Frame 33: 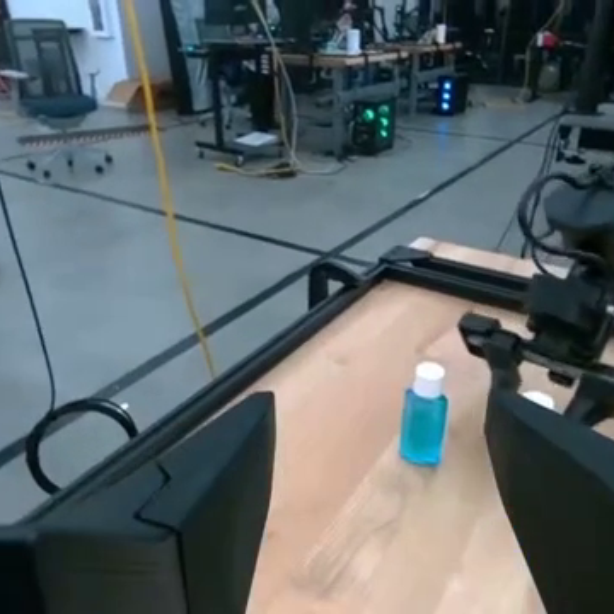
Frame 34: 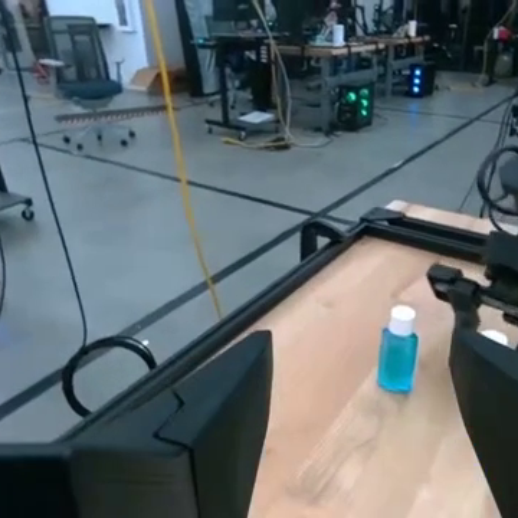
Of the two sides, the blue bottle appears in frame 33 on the right.
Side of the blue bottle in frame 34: right.
